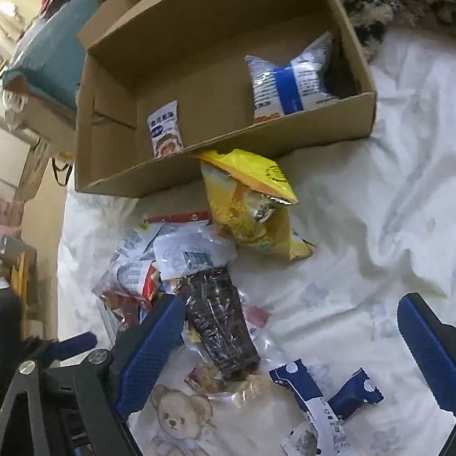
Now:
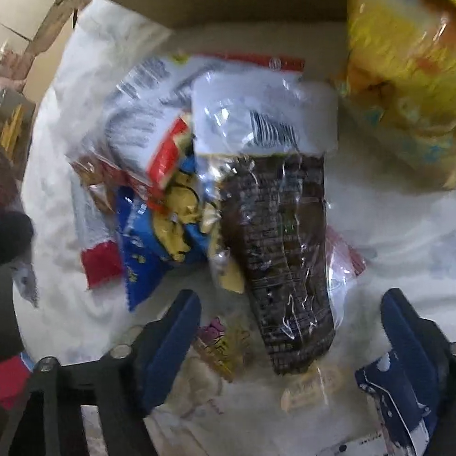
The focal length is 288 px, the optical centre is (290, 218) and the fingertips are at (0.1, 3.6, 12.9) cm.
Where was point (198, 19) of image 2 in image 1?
[150, 191]
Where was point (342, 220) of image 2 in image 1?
[249, 294]
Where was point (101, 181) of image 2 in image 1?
[119, 306]
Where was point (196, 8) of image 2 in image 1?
[145, 188]
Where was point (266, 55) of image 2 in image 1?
[189, 213]
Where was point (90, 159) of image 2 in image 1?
[110, 293]
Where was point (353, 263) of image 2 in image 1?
[259, 316]
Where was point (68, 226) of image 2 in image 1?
[103, 338]
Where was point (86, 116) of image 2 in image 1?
[97, 265]
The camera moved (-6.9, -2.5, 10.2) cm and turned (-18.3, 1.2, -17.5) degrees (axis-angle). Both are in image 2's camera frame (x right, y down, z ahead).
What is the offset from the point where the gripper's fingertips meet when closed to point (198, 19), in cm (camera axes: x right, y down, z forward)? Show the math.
In image 1: (150, 191)
Lens distortion: large, but it has little effect on this depth
Corrected for the turn = (150, 191) rotated by (18.3, -1.2, 17.5) degrees = (158, 43)
Shift in x = 158 − 198 = -40 px
Pixels from centre = 158 − 290 = -132 px
Depth = (focal length × move right − pixels from centre × move ahead) / shift = (288 × (-6.9) − (-132) × 10.2) / (-40) = (-1987.2 − (-1346.4)) / (-40) = -640.8 / (-40) = 16.0 cm
Right of the camera ≈ -6.5 cm
Down from the camera ≈ -14.1 cm
Offset = (right, down, depth) − fingertips = (-6.5, -14.1, 16.0) − (0.1, 3.6, 12.9) = (-6.6, -17.7, 3.1) cm
Between the fingers? no
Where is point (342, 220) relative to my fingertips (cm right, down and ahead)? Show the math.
In image 1: (249, 294)
Lens distortion: small
Corrected for the turn = (249, 294) rotated by (18.3, -1.2, 17.5) degrees = (237, 185)
Shift in x = 237 − 342 = -105 px
Pixels from centre = 237 − 290 = -53 px
Depth = (focal length × move right − pixels from centre × move ahead) / shift = (288 × (-6.9) − (-53) × 10.2) / (-105) = (-1987.2 − (-540.6)) / (-105) = -1446.6 / (-105) = 13.8 cm
Right of the camera = (x − centre x) × depth / focal length = (342 − 290) × 13.8 / 288 = 2.5 cm
Down from the camera = (y − centre y) × depth / focal length = (220 − 218) × 13.8 / 288 = 0.1 cm
Offset = (right, down, depth) − fingertips = (2.5, 0.1, 13.8) − (0.1, 3.6, 12.9) = (2.4, -3.5, 0.9) cm
Between the fingers? no
